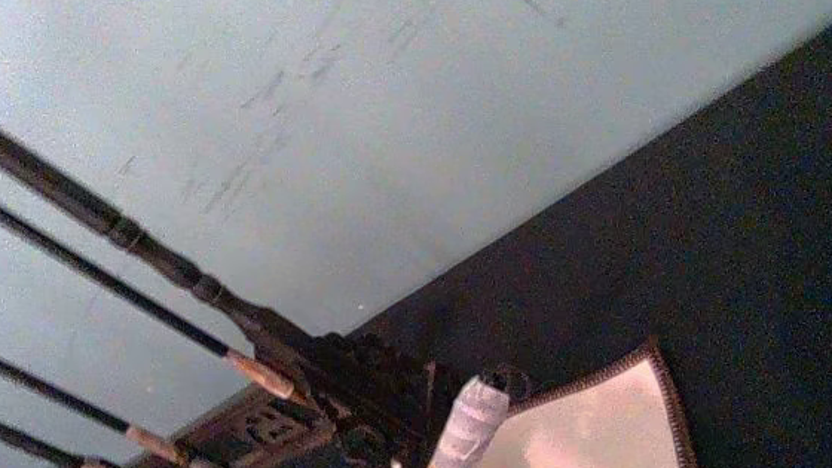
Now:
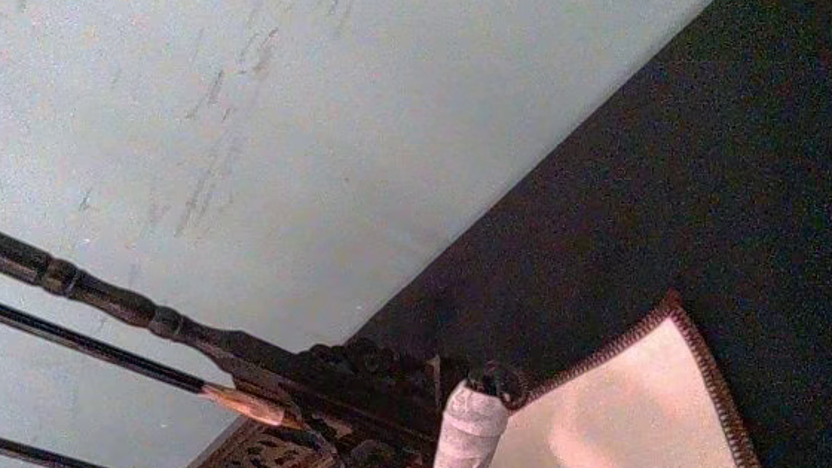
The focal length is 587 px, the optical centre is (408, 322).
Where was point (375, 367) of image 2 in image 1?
[378, 362]
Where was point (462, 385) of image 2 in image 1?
[475, 379]
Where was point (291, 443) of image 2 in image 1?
[290, 418]
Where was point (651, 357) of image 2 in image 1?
[626, 390]
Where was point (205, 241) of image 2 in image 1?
[232, 221]
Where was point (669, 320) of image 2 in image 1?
[646, 360]
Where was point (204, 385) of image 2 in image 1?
[228, 350]
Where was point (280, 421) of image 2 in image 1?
[288, 394]
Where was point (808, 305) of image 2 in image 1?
[764, 365]
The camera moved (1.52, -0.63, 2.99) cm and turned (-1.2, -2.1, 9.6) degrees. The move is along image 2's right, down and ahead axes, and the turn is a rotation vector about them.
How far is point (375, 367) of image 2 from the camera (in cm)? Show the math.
In image 1: (378, 362)
Lens distortion: small
Without the rotation = (378, 362) rotated by (1.2, 2.1, -9.6) degrees = (406, 352)
Disparity in x = 406 - 375 = 31 px
Pixels from centre = 406 - 408 = -2 px
Depth = (focal length * move right - pixels from centre * move ahead) / disparity = (587 * 1.52 - (-2) * 2.99) / 31 = (892.24 - (-5.98)) / 31 = 898.22 / 31 = 29.0 cm
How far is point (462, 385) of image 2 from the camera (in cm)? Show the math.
In image 1: (475, 379)
Lens distortion: small
Without the rotation = (475, 379) rotated by (1.2, 2.1, -9.6) degrees = (504, 353)
Disparity in x = 504 - 462 = 42 px
Pixels from centre = 504 - 408 = 96 px
Depth = (focal length * move right - pixels from centre * move ahead) / disparity = (587 * 1.52 - 96 * 2.99) / 42 = (892.24 - 287.04) / 42 = 605.2 / 42 = 14.4 cm
